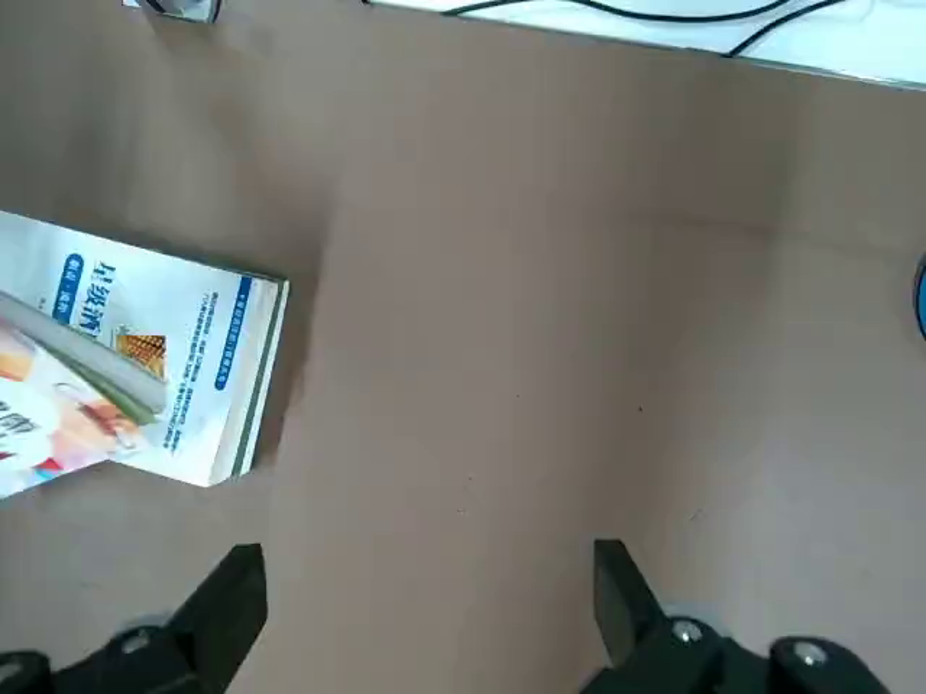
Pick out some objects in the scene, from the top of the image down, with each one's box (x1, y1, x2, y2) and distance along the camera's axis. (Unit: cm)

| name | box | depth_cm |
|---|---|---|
| white book | [0, 213, 289, 486] | 43.4 |
| glossy magazine | [0, 321, 148, 497] | 38.6 |

